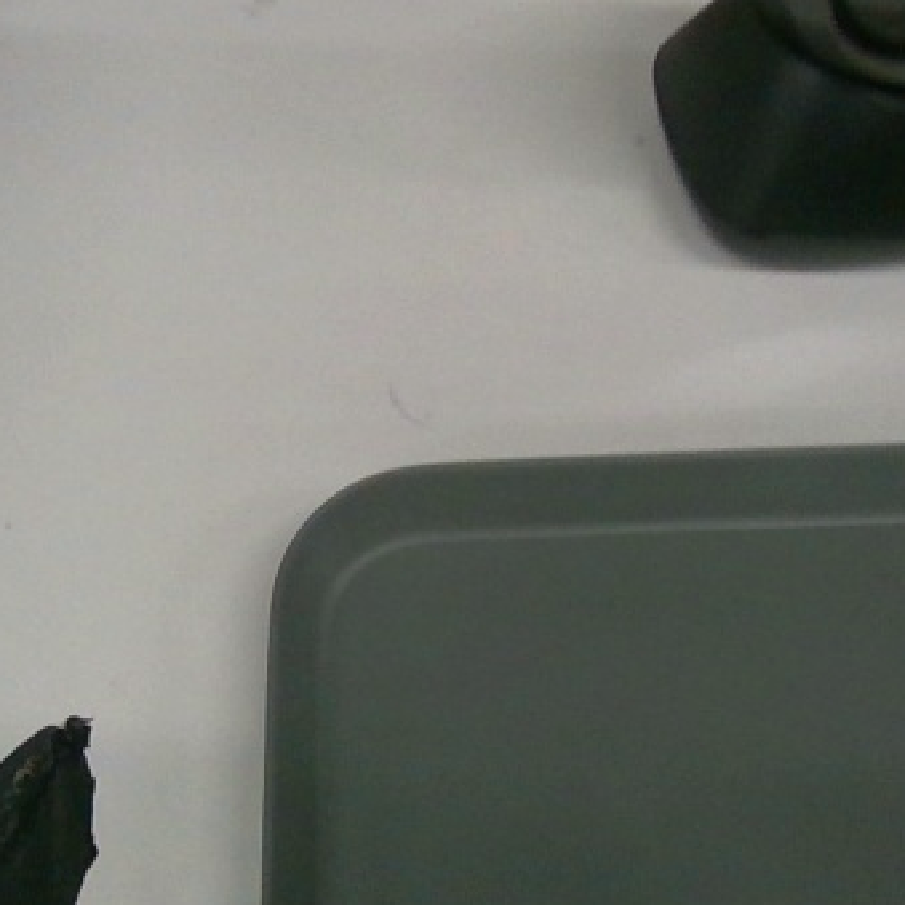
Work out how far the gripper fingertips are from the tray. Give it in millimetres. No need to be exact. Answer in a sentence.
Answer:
That's about 117 mm.
